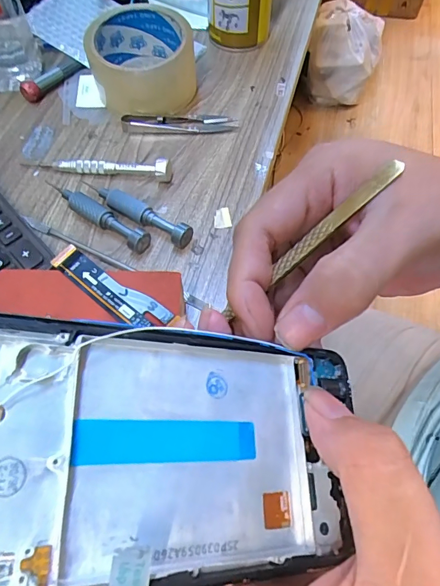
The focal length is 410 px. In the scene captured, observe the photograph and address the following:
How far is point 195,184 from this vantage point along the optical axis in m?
0.345

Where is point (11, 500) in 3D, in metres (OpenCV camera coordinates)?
(-0.054, 0.053, 0.106)

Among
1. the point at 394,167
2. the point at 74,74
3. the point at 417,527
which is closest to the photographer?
the point at 417,527

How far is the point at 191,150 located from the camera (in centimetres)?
36.8

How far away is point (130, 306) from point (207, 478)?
13.4 centimetres

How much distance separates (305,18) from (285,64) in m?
0.104

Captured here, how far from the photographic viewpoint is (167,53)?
0.415m

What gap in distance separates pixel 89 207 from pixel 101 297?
0.334 ft

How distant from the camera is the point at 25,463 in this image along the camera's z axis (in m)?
0.110

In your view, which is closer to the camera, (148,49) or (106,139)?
(106,139)

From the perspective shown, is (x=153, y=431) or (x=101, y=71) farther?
(x=101, y=71)

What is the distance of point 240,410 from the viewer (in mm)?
145

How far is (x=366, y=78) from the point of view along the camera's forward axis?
1.444 metres

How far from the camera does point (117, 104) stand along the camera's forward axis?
38.5 centimetres

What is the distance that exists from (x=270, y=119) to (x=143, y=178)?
13.4 centimetres

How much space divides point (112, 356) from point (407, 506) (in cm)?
9.5

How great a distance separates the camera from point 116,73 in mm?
363

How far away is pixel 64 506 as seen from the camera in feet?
0.362

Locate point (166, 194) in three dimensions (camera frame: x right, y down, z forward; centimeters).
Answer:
(-4.4, -8.2, 34.1)

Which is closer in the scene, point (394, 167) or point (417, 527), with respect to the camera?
point (417, 527)

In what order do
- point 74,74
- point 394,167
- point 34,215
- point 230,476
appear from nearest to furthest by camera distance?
point 230,476
point 394,167
point 34,215
point 74,74

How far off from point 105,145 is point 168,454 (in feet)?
1.036

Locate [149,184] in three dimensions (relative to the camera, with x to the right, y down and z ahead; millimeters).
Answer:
(-60, -92, 346)
